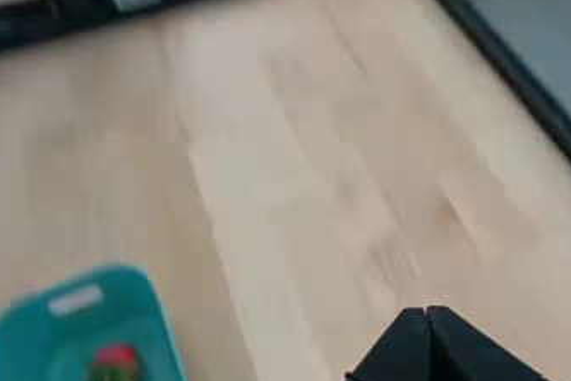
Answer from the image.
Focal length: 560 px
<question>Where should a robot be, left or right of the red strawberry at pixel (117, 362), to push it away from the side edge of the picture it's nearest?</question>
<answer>Left.</answer>
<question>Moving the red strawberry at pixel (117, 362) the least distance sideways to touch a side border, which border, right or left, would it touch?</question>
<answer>Left.</answer>
